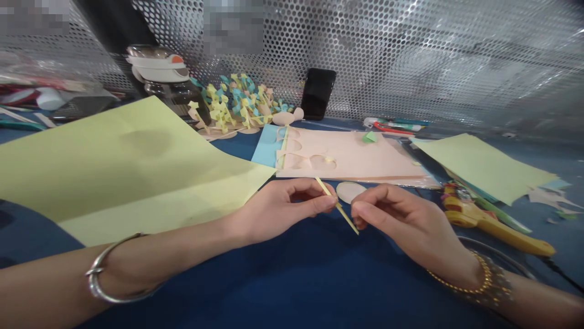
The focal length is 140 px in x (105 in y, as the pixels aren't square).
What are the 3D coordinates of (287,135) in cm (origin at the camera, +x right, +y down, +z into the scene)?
(-1.8, -9.3, 35.5)

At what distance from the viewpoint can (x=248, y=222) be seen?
0.424 ft

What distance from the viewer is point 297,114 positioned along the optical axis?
1.307ft

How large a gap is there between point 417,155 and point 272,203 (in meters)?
0.40

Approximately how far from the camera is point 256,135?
357 mm

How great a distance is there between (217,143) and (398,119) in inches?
21.09

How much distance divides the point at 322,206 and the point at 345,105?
442 millimetres

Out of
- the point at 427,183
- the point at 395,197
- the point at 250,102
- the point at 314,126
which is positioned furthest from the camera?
the point at 314,126

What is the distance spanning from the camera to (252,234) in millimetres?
124

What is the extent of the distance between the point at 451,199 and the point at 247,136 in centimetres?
41.7

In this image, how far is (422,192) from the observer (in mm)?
263

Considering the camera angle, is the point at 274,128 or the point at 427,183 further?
the point at 274,128

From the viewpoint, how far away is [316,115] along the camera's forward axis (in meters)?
0.45

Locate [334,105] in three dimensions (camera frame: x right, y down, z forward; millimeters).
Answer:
(124, -241, 443)

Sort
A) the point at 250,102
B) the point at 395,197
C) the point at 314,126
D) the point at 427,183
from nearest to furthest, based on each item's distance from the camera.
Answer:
the point at 395,197
the point at 427,183
the point at 250,102
the point at 314,126

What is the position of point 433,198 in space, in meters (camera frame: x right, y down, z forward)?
(0.245, 0.081, 0.252)

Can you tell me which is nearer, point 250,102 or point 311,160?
point 311,160

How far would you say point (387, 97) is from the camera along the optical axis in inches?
16.87

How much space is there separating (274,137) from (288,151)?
7.1cm

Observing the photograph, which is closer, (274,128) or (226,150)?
(226,150)

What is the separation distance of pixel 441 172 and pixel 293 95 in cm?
45.8

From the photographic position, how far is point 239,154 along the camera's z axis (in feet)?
0.94

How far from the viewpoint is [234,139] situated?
33.0 cm
